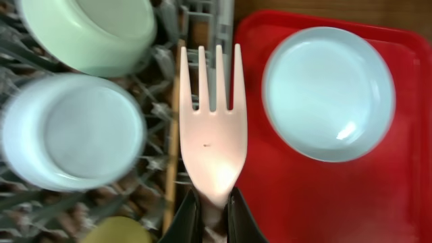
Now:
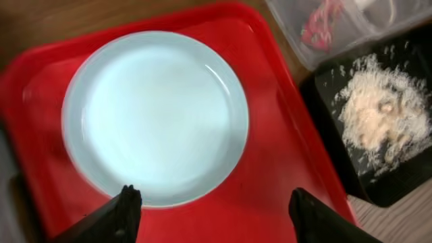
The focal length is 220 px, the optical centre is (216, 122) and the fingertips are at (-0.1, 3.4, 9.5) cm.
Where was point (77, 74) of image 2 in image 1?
[286, 40]
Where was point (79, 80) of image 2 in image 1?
[285, 44]
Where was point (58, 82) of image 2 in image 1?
[267, 39]
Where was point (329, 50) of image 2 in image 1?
out of view
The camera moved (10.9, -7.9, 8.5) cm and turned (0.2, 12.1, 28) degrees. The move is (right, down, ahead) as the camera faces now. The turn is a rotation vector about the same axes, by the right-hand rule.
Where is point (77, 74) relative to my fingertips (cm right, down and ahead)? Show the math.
In image 1: (286, 40)
Lens distortion: small
With the camera's turn undone = (286, 40) rotated by (-0.2, -12.1, -28) degrees = (195, 31)
Disparity in x = 195 − 77 = 118 px
Pixels from centre = 195 − 216 = -21 px
Depth = (focal length × move right − pixels from centre × move ahead) / disparity = (220 × 10.9 − (-21) × 8.5) / 118 = (2398 − (-178.5)) / 118 = 2576.5 / 118 = 21.8 cm
Right of the camera ≈ -13.9 cm
Down from the camera ≈ -4.8 cm
Offset = (right, down, depth) − fingertips = (-13.9, -4.8, 21.8) − (-0.1, 3.4, 9.5) = (-13.8, -8.2, 12.3) cm
Would the fingertips close on that exact spot? no
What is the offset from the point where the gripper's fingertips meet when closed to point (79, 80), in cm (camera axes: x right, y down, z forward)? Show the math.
In image 1: (285, 44)
Lens distortion: small
With the camera's turn undone = (285, 44) rotated by (-0.2, -12.1, -28) degrees = (195, 35)
Disparity in x = 195 − 79 = 116 px
Pixels from centre = 195 − 216 = -21 px
Depth = (focal length × move right − pixels from centre × move ahead) / disparity = (220 × 10.9 − (-21) × 8.5) / 116 = (2398 − (-178.5)) / 116 = 2576.5 / 116 = 22.2 cm
Right of the camera ≈ -14.0 cm
Down from the camera ≈ -4.3 cm
Offset = (right, down, depth) − fingertips = (-14.0, -4.3, 22.2) − (-0.1, 3.4, 9.5) = (-13.9, -7.7, 12.7) cm
Would the fingertips close on that exact spot? no
